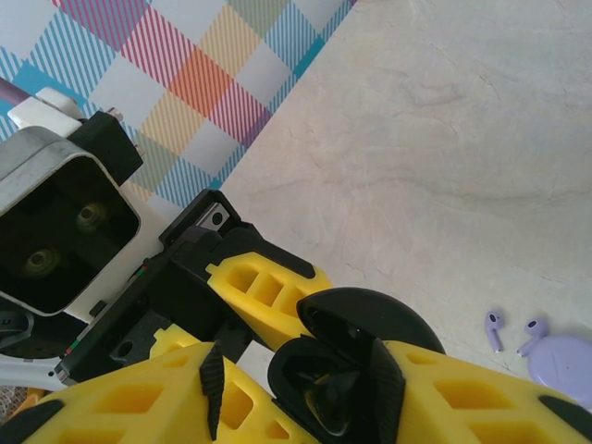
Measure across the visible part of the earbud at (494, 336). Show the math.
True size ≈ 3.2 cm
Edges: (494, 312), (494, 351)
Apparent size = 351 - 312 = 39 px
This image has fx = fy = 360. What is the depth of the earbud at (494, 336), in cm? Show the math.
Depth = focal length × true size / apparent size = 360 × 3.2 / 39 = 29.5 cm
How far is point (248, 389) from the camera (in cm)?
10.7
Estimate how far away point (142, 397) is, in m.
0.070
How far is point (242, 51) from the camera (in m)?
0.650
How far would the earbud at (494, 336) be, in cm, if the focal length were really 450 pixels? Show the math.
Depth = focal length × true size / apparent size = 450 × 3.2 / 39 = 36.9 cm
